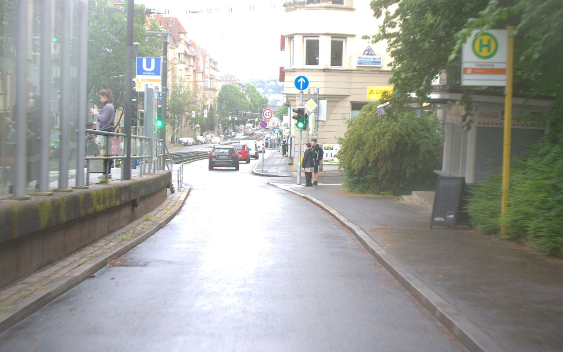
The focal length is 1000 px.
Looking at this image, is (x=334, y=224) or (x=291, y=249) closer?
(x=291, y=249)

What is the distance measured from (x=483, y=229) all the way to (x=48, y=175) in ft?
28.1

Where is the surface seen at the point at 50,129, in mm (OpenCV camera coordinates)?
(-2864, -534, 12577)

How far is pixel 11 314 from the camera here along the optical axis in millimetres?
8606

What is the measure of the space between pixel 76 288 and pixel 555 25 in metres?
8.56

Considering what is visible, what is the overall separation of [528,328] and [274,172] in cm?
4259

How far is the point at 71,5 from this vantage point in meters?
13.6

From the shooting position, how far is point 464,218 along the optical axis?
19416mm

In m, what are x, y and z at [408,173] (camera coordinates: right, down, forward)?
(4.20, 0.05, 32.61)

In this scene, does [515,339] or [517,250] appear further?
[517,250]

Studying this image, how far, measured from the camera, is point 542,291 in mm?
10719

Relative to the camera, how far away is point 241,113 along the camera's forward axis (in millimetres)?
53623

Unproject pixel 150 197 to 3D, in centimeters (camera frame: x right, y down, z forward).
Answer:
(-276, 54, 2155)

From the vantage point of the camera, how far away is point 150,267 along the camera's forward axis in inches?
522

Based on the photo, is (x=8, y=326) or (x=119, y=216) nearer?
(x=8, y=326)

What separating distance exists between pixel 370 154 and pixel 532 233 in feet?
56.1

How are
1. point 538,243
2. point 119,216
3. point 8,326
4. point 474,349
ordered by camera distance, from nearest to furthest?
1. point 474,349
2. point 8,326
3. point 538,243
4. point 119,216

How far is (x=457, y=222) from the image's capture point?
19.5 meters

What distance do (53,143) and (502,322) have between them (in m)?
6.43

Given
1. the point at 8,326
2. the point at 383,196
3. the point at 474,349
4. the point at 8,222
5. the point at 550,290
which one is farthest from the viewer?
the point at 383,196

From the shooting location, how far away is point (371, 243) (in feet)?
54.2

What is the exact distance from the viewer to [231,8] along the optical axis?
37575mm

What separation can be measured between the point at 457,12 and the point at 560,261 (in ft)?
18.5
